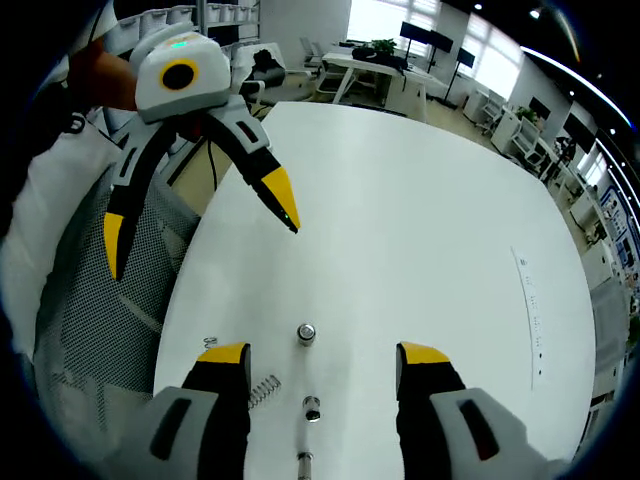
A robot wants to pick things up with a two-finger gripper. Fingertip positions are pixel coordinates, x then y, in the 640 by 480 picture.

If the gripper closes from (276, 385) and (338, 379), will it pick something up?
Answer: No

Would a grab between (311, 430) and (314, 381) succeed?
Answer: Yes

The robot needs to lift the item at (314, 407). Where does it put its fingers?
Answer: [[312, 390], [314, 422]]

